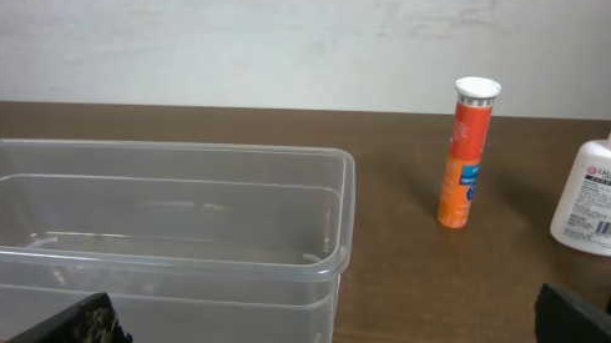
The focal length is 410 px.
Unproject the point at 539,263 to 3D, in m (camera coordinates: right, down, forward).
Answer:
(0.197, 0.078, 0.336)

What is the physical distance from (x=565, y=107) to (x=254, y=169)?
49.8 centimetres

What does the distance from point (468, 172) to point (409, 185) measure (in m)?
0.100

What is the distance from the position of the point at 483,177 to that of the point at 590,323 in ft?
1.333

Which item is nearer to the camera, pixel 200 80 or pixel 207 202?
pixel 207 202

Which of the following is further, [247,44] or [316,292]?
[247,44]

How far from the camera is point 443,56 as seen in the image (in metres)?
0.569

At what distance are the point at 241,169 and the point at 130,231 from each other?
0.443 feet

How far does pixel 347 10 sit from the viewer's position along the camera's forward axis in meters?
0.556

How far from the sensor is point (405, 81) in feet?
1.951

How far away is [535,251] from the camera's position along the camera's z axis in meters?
0.349

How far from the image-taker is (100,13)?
1.986ft

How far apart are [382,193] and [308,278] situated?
0.242 m

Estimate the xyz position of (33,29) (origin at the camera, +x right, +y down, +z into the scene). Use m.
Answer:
(-0.429, -0.224, 0.633)

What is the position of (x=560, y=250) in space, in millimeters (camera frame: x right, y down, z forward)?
(223, 69, 350)

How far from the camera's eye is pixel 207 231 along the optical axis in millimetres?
366

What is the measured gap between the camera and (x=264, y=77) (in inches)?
24.52

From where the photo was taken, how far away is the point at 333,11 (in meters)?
0.560

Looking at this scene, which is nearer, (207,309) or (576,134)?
(207,309)

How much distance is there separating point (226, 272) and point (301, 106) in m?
0.458

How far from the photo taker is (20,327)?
281mm

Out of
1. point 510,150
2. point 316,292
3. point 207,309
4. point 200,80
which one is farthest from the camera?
point 200,80

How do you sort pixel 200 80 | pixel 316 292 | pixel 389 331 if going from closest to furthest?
pixel 316 292
pixel 389 331
pixel 200 80
